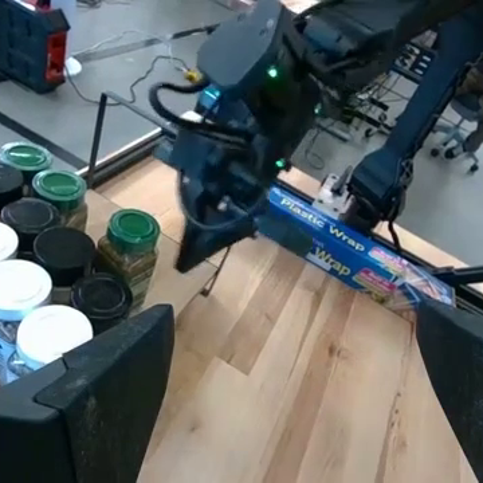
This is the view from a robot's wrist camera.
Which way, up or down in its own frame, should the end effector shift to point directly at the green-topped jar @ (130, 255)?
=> You'd move down.
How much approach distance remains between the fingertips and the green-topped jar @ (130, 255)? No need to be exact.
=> Close to 24 cm.
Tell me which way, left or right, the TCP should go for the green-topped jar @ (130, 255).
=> It's left for the green-topped jar @ (130, 255).
